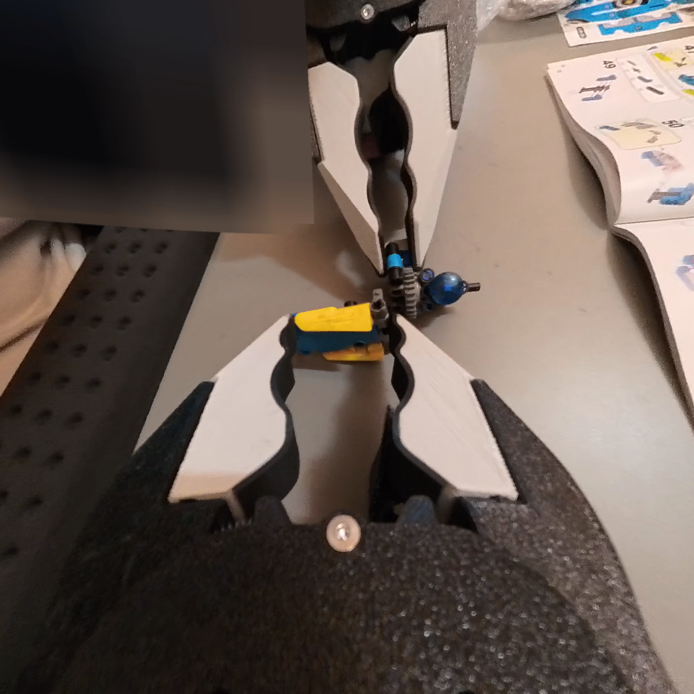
Operator: what is distance of the point at 690,99 to the camera
Report lengths in cm. Leave out the unit.
Robot: 20
Operator: Which one is less deep in the scene, the point at 539,99 or the point at 472,356?
Robot: point at 472,356
Operator: what is distance of the point at 640,110 to the camera
Report lengths in cm. Leave out the unit.
Robot: 20
Operator: what is distance of the point at 203,457 to the camera
Report lengths in cm. Leave out the unit.
Robot: 7
